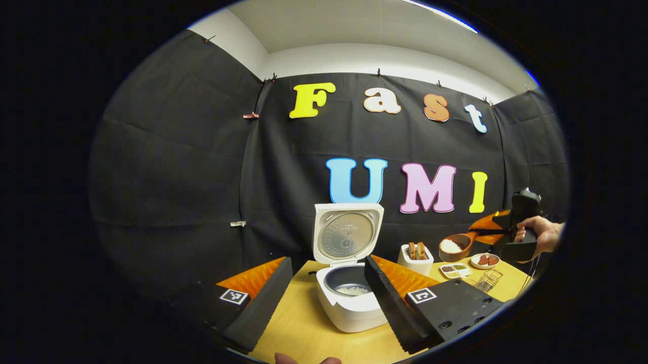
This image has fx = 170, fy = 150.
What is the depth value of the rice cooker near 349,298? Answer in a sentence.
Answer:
The rice cooker near 349,298 has a depth from the camera of 0.277m.
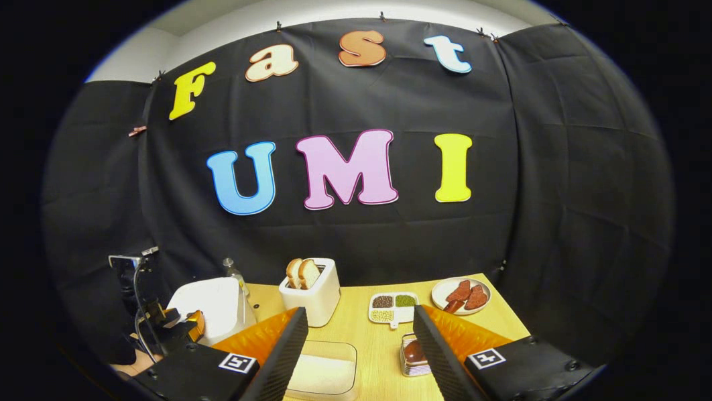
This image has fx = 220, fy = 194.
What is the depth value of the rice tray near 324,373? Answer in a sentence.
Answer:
The rice tray near 324,373 has a depth from the camera of 0.307m.
